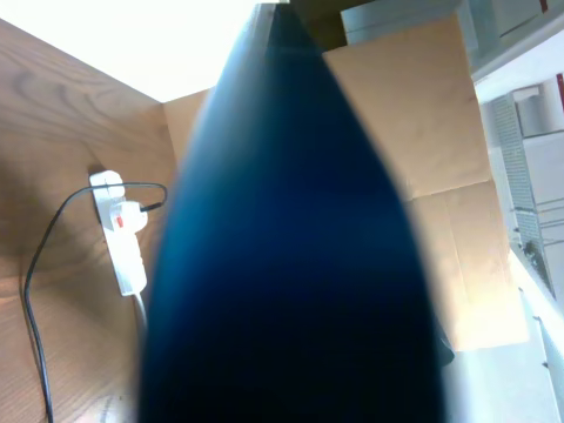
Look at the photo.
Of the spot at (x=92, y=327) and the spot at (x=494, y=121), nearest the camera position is the spot at (x=92, y=327).
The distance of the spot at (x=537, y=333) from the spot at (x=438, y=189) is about 3.73 m.
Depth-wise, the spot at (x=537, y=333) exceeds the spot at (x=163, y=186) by 2.89 m.
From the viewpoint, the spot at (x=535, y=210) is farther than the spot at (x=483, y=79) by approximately 0.81 m.
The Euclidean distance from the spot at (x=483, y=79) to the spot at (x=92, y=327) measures 2.78 m.
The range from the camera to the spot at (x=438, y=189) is 0.98 m.
